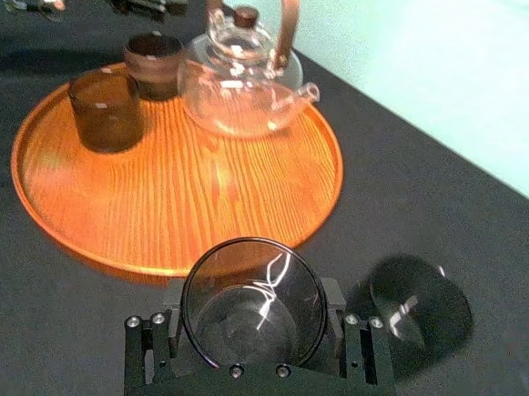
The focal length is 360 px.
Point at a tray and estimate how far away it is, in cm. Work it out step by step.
Pixel: (193, 187)
Opposite edges: (11, 171), (336, 201)
Size in the image = √((336 − 11)² + (201 − 171)²) = 326 px
Real size ≈ 29.6 cm
Distance from the camera = focal length × real size / size in the image = 360 × 29.6 / 326 = 32.7 cm
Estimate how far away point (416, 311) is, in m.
0.268
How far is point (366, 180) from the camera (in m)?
0.387
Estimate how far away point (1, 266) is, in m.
0.270
